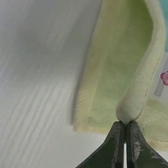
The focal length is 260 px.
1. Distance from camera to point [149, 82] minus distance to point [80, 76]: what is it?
Roughly -4.4 centimetres.
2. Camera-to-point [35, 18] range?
Roughly 16.9 centimetres.
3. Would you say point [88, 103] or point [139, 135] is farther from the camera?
Point [88, 103].
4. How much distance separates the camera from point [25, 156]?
Roughly 19.9 centimetres.
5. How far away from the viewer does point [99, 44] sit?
Roughly 18.5 centimetres.
